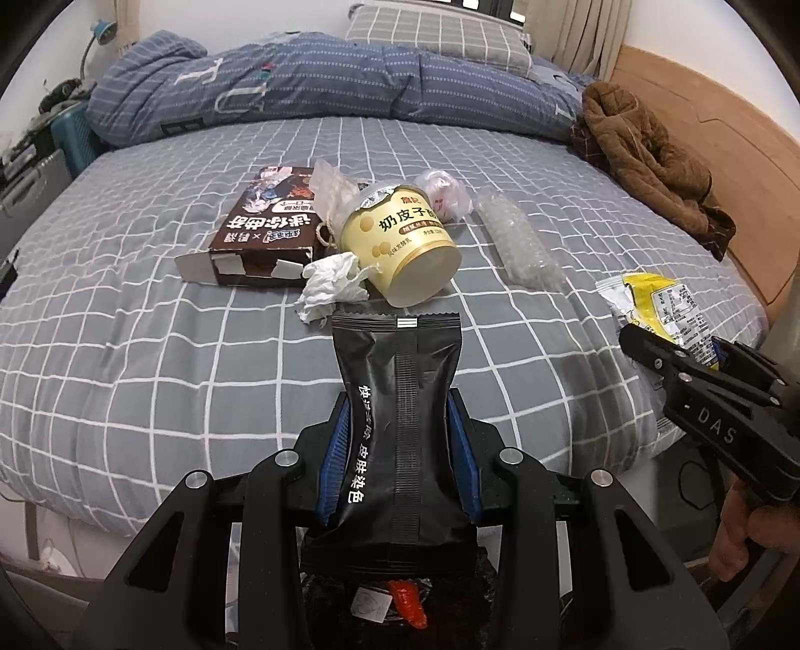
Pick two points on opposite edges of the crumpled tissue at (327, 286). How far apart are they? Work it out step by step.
Actual size ~ 5.9 cm
Opposite edges: (297, 301), (373, 266)
Apparent size = sqrt((373 - 297)**2 + (301 - 266)**2) = 84 px
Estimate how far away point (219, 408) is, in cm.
16.8
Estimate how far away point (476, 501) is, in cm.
6.6
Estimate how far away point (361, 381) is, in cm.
12.2
